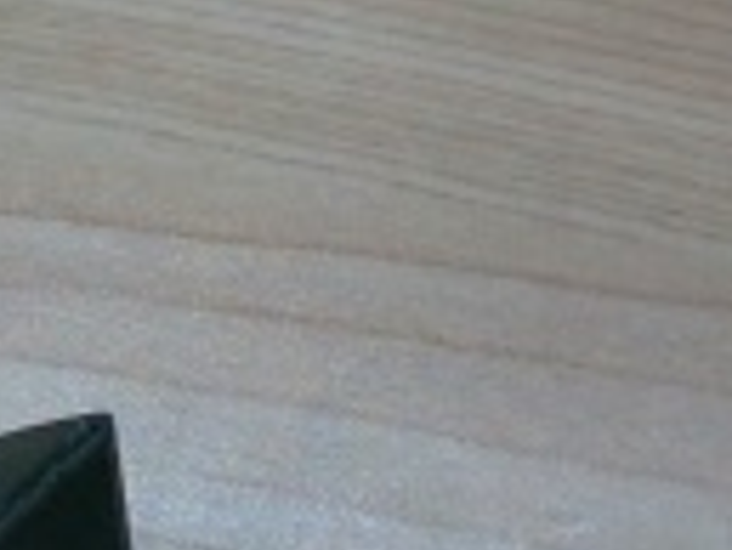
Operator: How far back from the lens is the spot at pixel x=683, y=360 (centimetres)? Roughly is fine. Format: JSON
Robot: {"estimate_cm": 11}
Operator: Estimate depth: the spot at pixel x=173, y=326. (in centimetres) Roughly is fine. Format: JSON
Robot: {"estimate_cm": 12}
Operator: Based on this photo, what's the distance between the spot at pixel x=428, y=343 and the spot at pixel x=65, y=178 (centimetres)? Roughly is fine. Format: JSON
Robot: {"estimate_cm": 4}
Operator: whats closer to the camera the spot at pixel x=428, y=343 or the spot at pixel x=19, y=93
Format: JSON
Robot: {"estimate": "spot at pixel x=428, y=343"}
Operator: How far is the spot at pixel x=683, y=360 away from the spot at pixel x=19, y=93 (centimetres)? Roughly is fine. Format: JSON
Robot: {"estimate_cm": 7}
